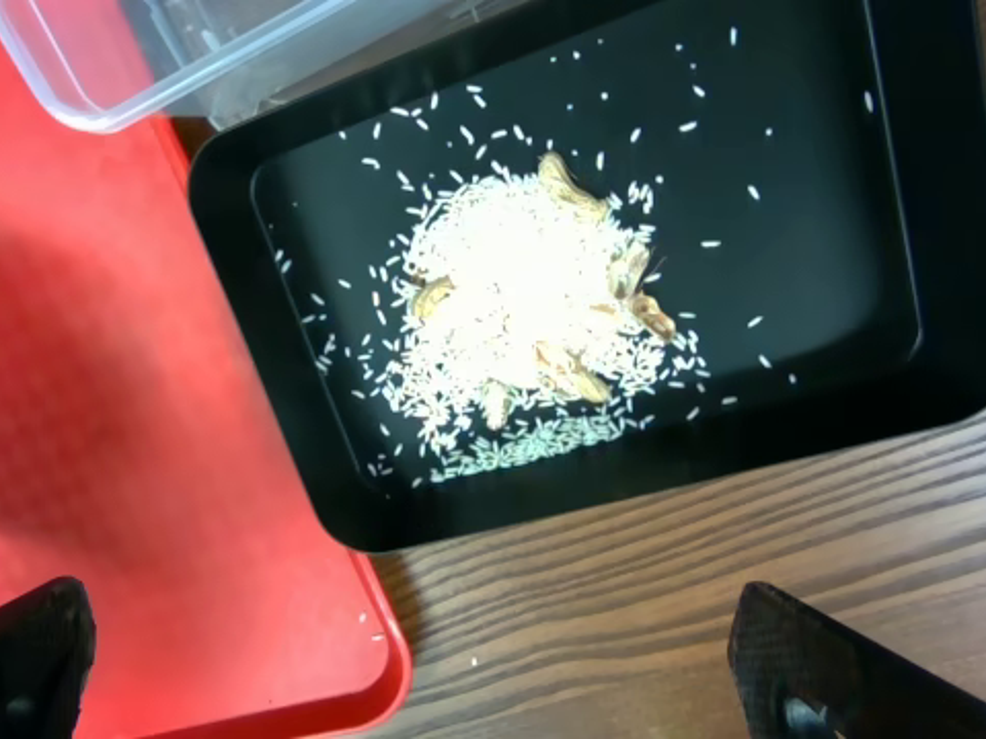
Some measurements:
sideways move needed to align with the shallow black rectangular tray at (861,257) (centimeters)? Should be 18 centimeters right.
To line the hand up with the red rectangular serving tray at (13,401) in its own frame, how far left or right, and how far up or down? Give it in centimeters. The in-plane displacement from the gripper axis to the red rectangular serving tray at (13,401) amounts to 21 centimeters left and 9 centimeters down.
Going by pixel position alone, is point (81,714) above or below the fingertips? In the frame, point (81,714) is below the fingertips.
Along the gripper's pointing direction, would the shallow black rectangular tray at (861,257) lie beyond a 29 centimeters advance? No
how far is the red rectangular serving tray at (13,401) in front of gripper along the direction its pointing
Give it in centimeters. Close to 24 centimeters.
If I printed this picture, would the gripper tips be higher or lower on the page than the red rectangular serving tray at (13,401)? In the picture, the gripper tips appear lower than the red rectangular serving tray at (13,401).
